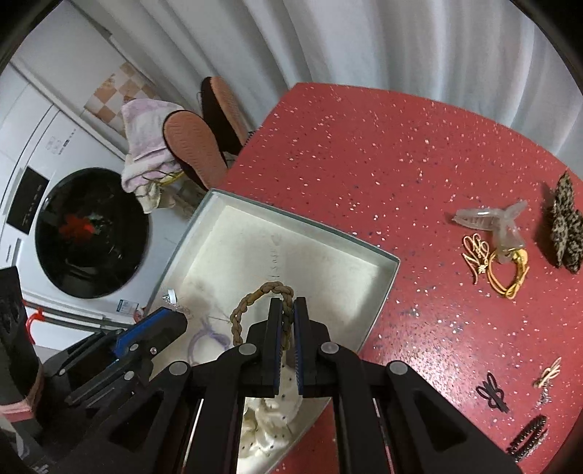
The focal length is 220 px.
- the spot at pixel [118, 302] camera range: 73 centimetres
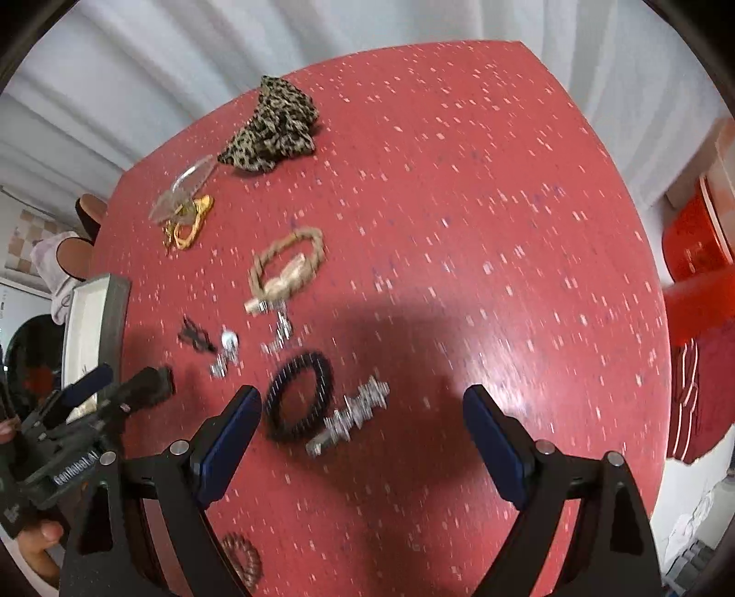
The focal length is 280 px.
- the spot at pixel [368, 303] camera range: 17 centimetres
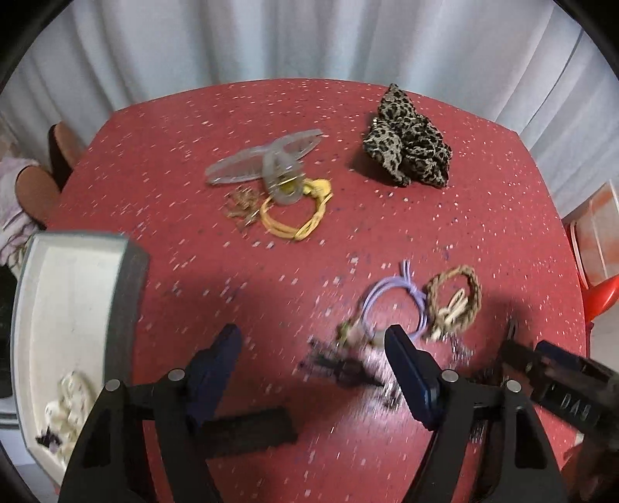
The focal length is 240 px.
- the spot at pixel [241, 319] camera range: 15 centimetres
